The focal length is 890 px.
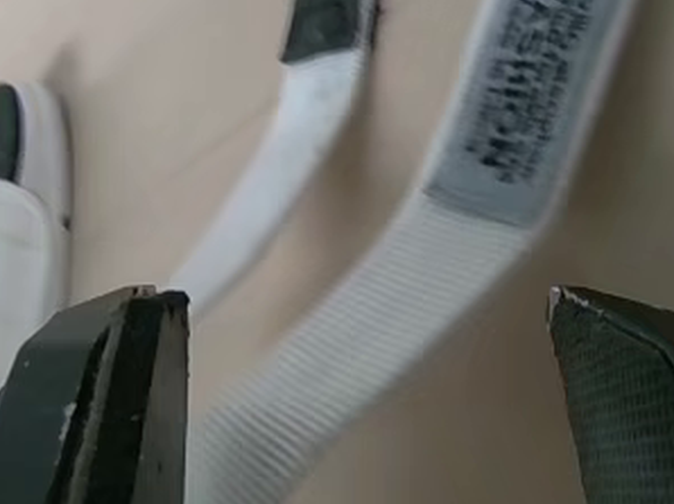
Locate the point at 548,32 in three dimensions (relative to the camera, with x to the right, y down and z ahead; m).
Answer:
(0.028, -0.029, 0.117)

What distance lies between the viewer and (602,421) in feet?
0.303

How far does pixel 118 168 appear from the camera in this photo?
296 mm

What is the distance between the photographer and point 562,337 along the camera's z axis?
0.334 ft

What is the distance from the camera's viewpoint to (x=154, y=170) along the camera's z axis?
0.266m

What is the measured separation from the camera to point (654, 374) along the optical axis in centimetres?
7.9

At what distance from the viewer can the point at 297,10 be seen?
0.581 ft

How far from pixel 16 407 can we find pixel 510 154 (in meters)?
0.073

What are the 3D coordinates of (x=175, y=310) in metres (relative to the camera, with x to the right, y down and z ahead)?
(-0.017, 0.006, 0.090)

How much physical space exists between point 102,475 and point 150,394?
11 mm

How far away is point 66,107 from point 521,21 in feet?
0.892

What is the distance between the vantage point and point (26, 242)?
1.004ft

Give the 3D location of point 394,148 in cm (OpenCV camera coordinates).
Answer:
(0.9, -1.8, 15.0)

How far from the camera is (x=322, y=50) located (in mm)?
168

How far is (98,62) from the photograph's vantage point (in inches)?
12.92
